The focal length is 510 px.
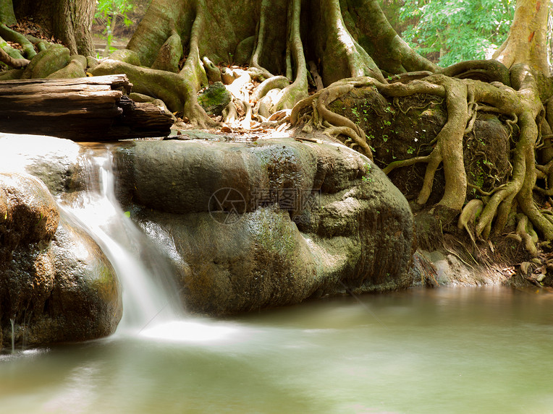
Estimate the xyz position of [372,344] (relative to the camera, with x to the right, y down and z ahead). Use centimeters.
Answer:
(74, 106, 397)

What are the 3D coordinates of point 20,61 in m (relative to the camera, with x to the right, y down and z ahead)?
(-3.96, -2.25, 7.81)

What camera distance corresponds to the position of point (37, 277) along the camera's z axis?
3.37 meters

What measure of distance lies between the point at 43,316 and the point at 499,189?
641 centimetres

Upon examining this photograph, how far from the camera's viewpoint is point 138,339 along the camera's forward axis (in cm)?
382

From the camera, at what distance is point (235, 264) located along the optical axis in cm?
475

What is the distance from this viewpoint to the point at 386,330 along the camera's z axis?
14.4ft

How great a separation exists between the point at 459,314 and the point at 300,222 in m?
1.85

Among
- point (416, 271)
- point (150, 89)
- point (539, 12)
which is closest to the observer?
point (416, 271)

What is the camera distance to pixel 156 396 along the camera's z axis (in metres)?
2.81

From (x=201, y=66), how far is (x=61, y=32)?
9.07 ft

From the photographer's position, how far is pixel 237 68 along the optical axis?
32.9ft

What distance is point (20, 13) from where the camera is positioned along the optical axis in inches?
376

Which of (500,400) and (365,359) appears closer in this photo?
(500,400)

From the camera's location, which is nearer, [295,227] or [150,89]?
[295,227]

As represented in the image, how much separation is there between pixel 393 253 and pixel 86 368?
403 centimetres

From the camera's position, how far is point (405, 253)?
6.33 meters

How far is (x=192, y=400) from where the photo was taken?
108 inches

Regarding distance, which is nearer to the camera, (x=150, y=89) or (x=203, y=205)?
(x=203, y=205)

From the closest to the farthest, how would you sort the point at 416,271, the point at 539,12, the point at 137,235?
1. the point at 137,235
2. the point at 416,271
3. the point at 539,12

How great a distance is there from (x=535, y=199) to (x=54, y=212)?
7.32 metres

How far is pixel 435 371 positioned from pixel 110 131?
13.0ft

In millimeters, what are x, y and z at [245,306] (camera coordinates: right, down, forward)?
(-294, 952, 4862)
